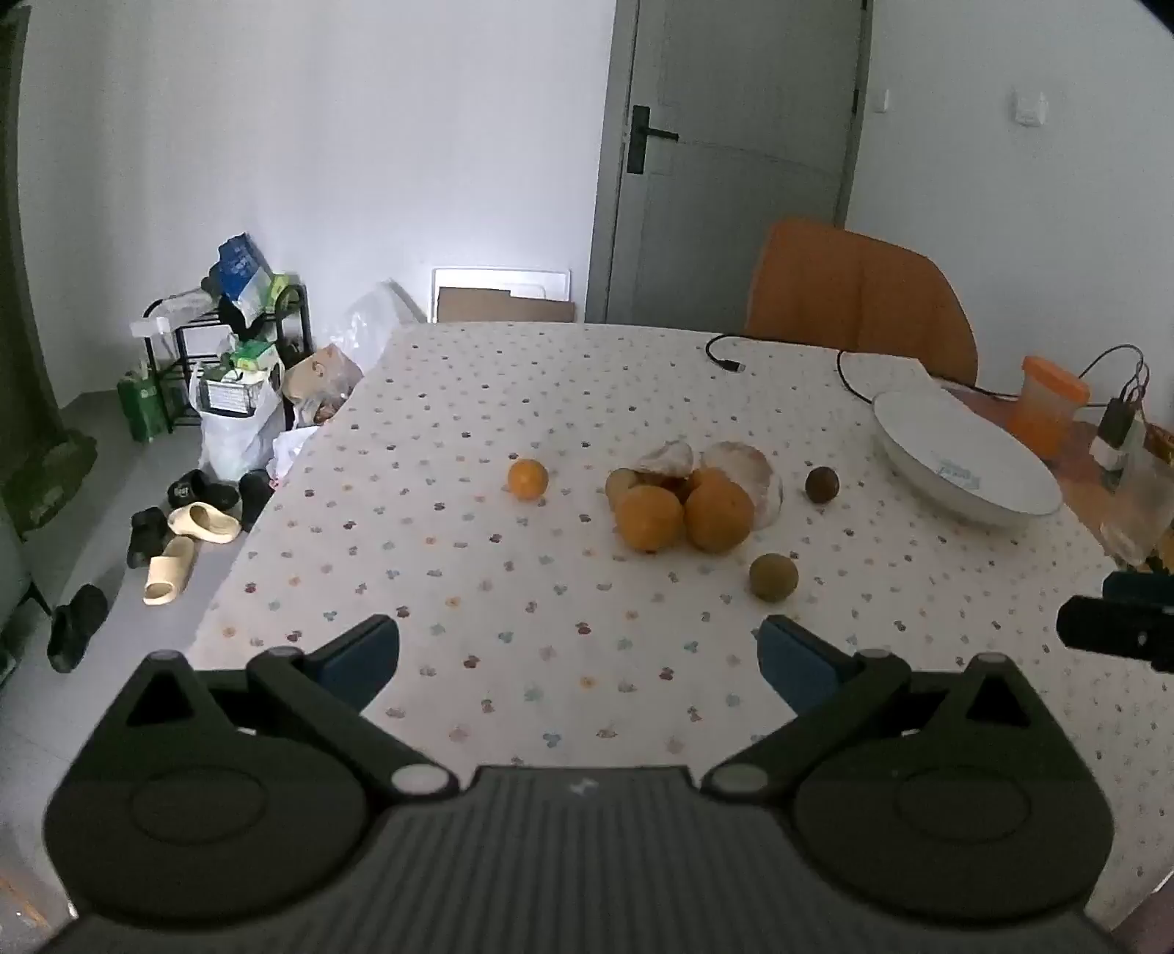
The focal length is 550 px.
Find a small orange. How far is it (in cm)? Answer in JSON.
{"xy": [650, 514], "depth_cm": 29.3}
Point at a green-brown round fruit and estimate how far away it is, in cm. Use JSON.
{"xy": [772, 574], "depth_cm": 27.5}
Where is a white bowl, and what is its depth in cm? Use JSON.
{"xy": [963, 461], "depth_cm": 43.3}
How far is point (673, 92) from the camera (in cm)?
135.3
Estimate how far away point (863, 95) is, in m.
1.310
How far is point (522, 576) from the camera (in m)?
0.283
